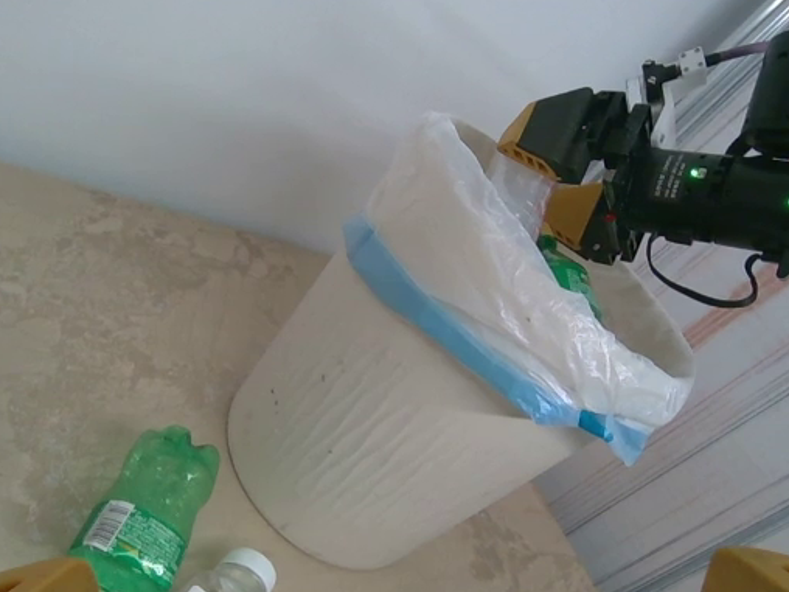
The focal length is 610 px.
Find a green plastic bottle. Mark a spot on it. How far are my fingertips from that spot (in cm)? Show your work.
Where the fingertips would meet: pixel (395, 579), depth ≈ 9.4 cm
Green plastic bottle: pixel (135, 533), depth ≈ 34.9 cm
Ahead = object depth - fingertip depth = 34.9 - 9.4 = 25.5 cm
Right of the fingertips ≈ -14.8 cm
Down from the fingertips ≈ 6.7 cm
Straight-line distance = √(ahead² + right² + down²) = √(25.5² + (-14.8)² + 6.7²) = 30.2 cm
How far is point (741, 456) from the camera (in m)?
0.72
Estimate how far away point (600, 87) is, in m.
0.83
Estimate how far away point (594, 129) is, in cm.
39.7
